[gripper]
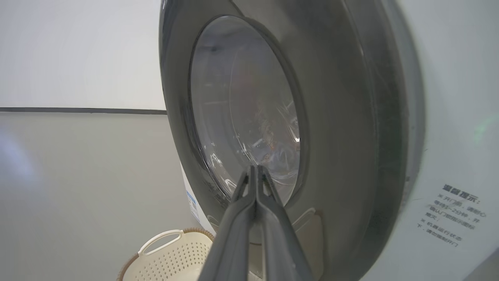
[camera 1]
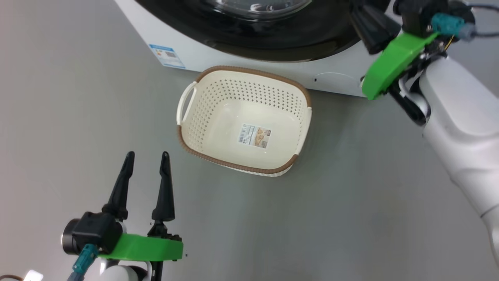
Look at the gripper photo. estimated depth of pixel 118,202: 73.7 cm
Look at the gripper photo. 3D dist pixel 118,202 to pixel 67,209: 17.2 cm
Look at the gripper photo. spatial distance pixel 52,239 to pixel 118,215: 19.2 cm
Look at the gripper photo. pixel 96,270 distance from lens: 51.8 cm
